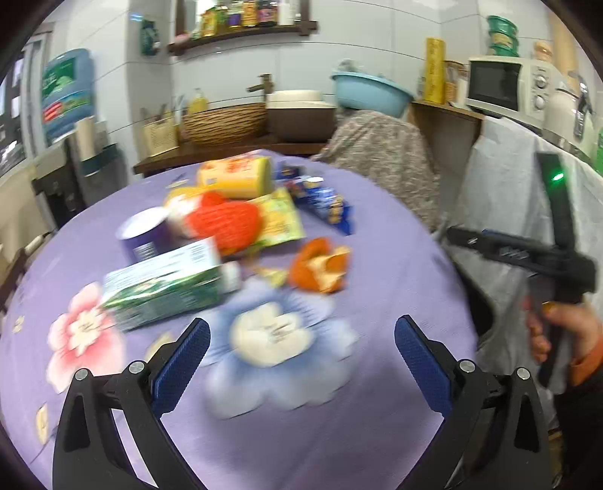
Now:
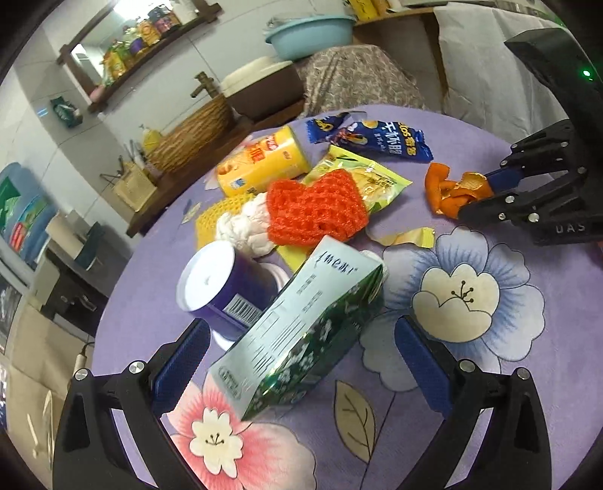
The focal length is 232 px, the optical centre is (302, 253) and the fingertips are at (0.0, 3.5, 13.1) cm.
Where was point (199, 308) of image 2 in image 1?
[121, 239]
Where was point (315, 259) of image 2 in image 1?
[192, 245]
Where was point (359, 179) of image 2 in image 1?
[275, 219]
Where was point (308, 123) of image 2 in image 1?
[279, 163]
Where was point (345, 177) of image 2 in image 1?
[252, 208]
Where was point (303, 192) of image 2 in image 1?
[219, 204]
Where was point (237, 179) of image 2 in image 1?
[211, 178]
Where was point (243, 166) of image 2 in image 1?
[219, 170]
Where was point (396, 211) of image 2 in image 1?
[287, 255]
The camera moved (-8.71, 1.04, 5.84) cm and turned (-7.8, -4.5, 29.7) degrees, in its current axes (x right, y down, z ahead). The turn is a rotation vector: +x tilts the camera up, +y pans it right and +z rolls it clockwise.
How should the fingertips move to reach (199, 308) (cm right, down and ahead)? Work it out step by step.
Same point in image 1: (121, 239)
Lens distortion: too large to triangulate
Depth by eye ≈ 14.3 cm
Right of the camera ≈ -7.0 cm
Down from the camera ≈ 3.7 cm
From the fingertips = (right, down, depth) - fingertips = (-7.0, 3.7, 14.3) - (0.0, 3.5, 13.1) = (-7.0, 0.2, 1.2) cm
Would closing now pinch that exact spot? no
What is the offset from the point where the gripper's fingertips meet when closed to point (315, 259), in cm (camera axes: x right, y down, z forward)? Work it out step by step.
Same point in image 1: (192, 245)
Lens distortion: too large to triangulate
Depth by eye ≈ 13.7 cm
Right of the camera = (x - centre x) · depth / focal length = (315 - 302) · 13.7 / 232 = 0.8 cm
Down from the camera = (y - centre y) · depth / focal length = (259 - 253) · 13.7 / 232 = 0.4 cm
From the fingertips = (right, down, depth) - fingertips = (0.8, 0.4, 13.7) - (0.0, 3.5, 13.1) = (0.8, -3.1, 0.6) cm
Would closing now pinch that exact spot? no
